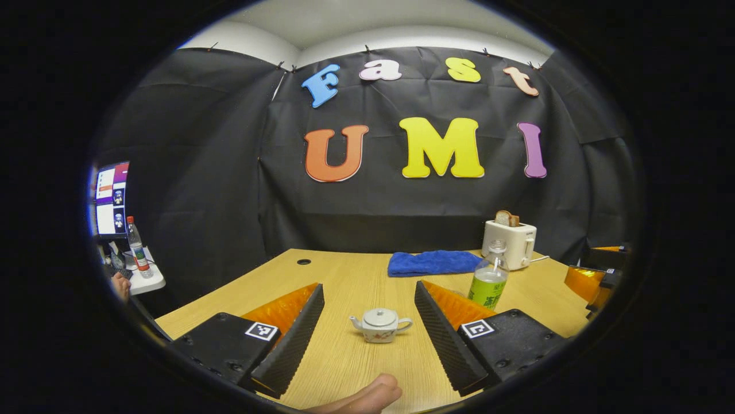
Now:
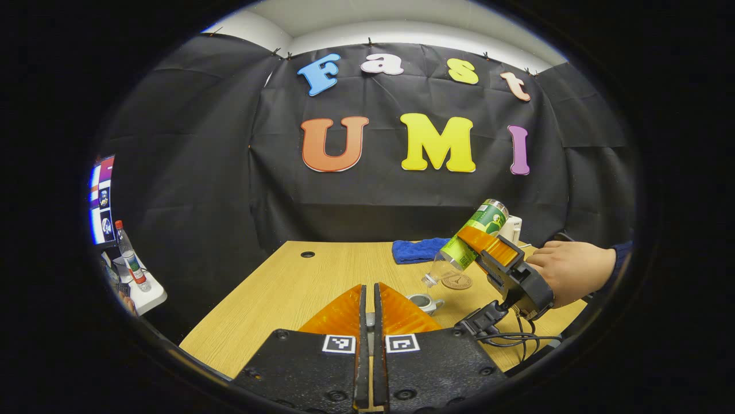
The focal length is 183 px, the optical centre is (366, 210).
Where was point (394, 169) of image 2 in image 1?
[395, 178]
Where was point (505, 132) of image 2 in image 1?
[515, 131]
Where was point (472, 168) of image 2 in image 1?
[480, 172]
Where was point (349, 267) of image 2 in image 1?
[341, 276]
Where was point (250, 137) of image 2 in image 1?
[259, 149]
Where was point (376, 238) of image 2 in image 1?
[378, 249]
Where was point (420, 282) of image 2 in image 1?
[405, 297]
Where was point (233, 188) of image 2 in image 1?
[242, 197]
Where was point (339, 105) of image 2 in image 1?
[340, 115]
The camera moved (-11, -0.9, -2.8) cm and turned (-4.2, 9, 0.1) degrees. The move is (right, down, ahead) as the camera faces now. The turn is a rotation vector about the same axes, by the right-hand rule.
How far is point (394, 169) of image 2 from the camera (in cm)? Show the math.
Same point in image 1: (395, 178)
Lens distortion: small
Corrected for the turn = (395, 178) rotated by (4.2, -9, -0.1) degrees = (366, 164)
Disparity in x = 366 − 394 = -28 px
Pixels from centre = 366 − 366 = 0 px
Depth = (focal length × move right − pixels from centre × move ahead) / disparity = (183 × (-11) − 0 × (-2.8)) / (-28) = (-2013 − 0) / (-28) = -2013 / (-28) = 71.9 cm
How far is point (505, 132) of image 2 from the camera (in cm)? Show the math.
Same point in image 1: (515, 131)
Lens distortion: too large to triangulate
Depth ≈ 62.4 cm
